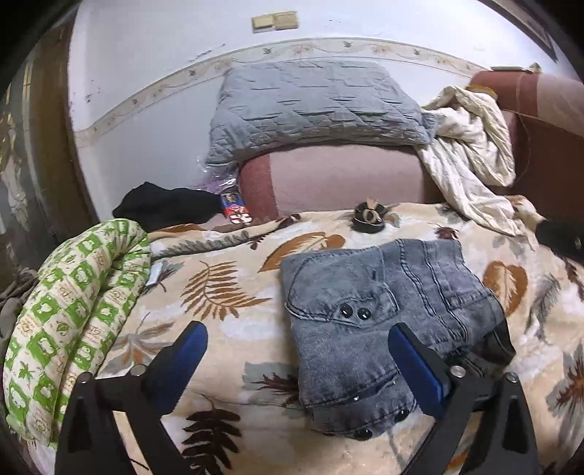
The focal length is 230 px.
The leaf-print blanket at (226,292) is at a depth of 14 inches.
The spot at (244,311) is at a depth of 12 inches.
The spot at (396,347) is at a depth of 4 inches.
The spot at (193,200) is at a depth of 21 inches.
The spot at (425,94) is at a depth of 20 inches.
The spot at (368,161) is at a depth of 21 inches.
